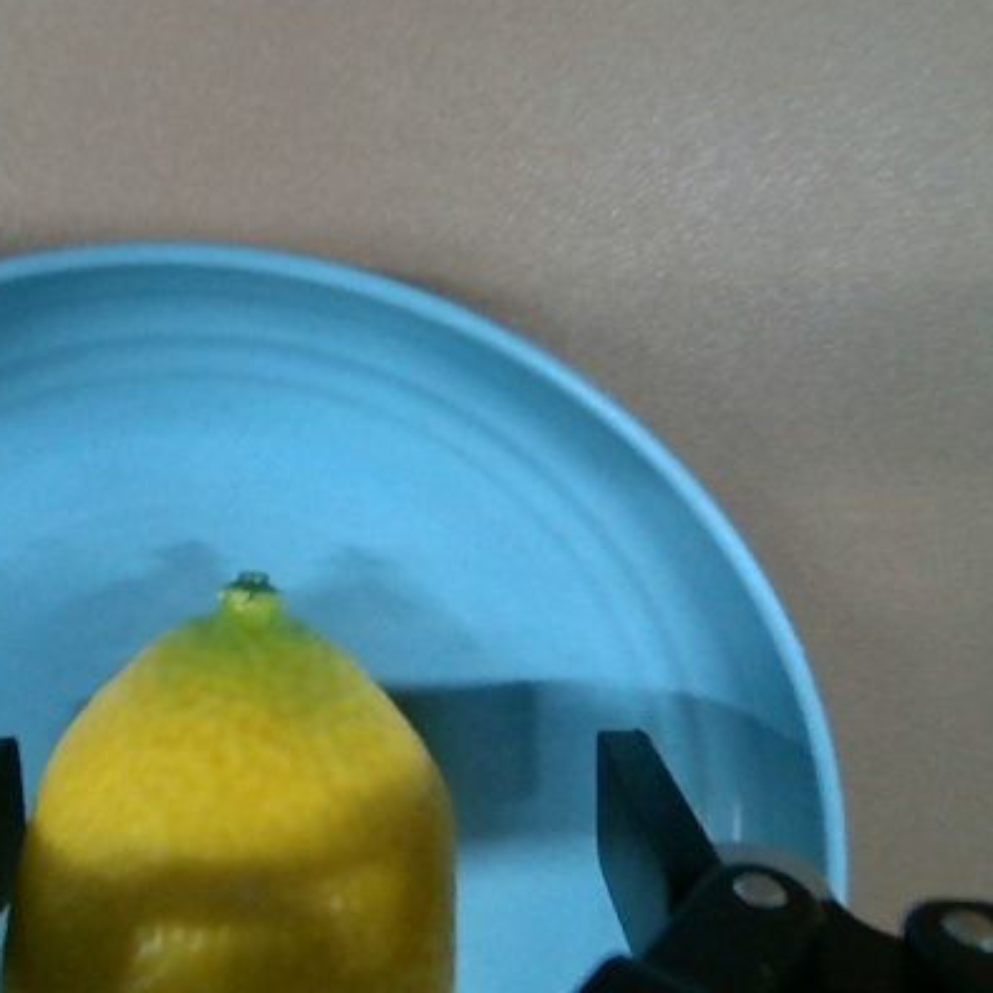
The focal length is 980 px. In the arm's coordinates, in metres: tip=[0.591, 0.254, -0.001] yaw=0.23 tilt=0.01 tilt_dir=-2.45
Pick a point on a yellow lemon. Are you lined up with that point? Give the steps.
Yellow lemon: at (230, 815)
Going straight down, the gripper lands at: (312, 743)
Error right in the picture ≈ -0.006 m
Error up in the picture ≈ 0.019 m, after correcting for the viewing angle (in raw pixels, the point is below the landing spot)
Picture right, in the arm's axes = (cos(yaw), sin(yaw)) = (cos(0.23), sin(0.23)) = (0.974, 0.228)
Picture up, in the arm's axes = (-sin(yaw), cos(yaw)) = (-0.228, 0.974)
Move = error right × picture right + error up × picture up = -0.006 × (0.974, 0.228) + 0.019 × (-0.228, 0.974) = (-0.010, 0.017) m
Goal = tip + move = (0.591, 0.254) + (-0.010, 0.017) = (0.581, 0.271) m
Distance to move = √((-0.010)² + 0.017²) = 0.01972 m
Lined up (within 0.02 m)? 0.01972 < 0.02, so yes
